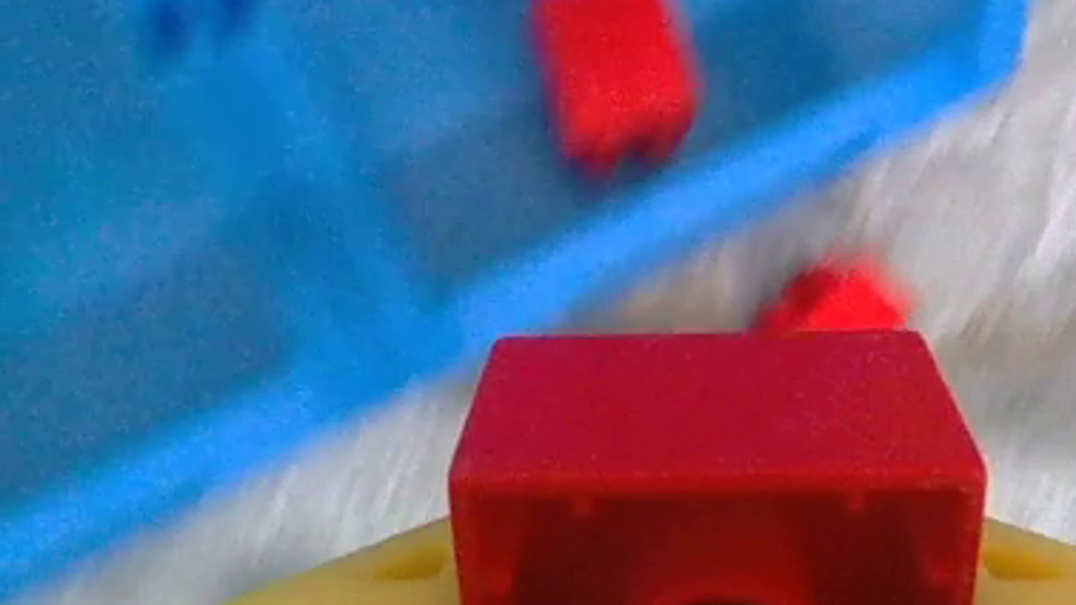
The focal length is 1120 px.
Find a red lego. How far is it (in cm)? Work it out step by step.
Location: (714, 529)
Edge pixels: (460, 586), (971, 586)
Apparent size = 971 - 460 = 511 px
Physical size ≈ 2.8 cm
Depth = focal length × physical size / apparent size = 1120 × 2.8 / 511 = 6.1 cm
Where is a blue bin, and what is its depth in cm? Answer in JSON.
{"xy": [238, 141], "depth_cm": 16.8}
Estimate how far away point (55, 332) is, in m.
0.256
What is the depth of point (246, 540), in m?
0.258
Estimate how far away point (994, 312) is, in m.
0.305
